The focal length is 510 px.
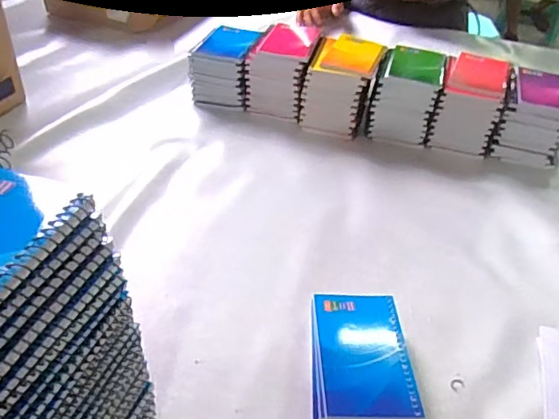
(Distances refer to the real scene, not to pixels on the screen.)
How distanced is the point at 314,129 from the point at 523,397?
482mm

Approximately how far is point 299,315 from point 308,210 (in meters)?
0.169

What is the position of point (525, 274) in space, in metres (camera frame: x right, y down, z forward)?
(0.287, 0.076, 0.590)

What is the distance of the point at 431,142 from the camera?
78.4cm

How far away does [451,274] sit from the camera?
1.934ft

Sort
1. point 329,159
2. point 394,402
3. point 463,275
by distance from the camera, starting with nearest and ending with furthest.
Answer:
point 394,402 < point 463,275 < point 329,159

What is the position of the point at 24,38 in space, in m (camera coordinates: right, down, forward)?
(-0.506, -0.338, 1.004)

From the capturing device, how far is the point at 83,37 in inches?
39.97

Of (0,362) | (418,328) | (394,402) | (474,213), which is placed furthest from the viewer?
(474,213)

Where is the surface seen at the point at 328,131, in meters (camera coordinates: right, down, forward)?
(0.077, -0.123, 0.797)

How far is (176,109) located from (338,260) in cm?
40.2

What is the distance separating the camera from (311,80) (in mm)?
761

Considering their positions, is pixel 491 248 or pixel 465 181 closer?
pixel 491 248

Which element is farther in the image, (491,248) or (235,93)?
(235,93)

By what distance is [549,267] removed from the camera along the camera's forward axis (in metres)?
0.599

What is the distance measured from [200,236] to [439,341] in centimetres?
28.6

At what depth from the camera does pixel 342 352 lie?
0.454 metres

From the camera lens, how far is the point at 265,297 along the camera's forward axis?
53.3 centimetres

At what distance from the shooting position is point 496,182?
2.354 feet

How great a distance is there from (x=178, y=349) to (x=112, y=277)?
0.675 ft

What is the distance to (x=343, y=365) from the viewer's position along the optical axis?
0.443 meters

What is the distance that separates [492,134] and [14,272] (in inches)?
27.72

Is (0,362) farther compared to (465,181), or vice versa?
(465,181)
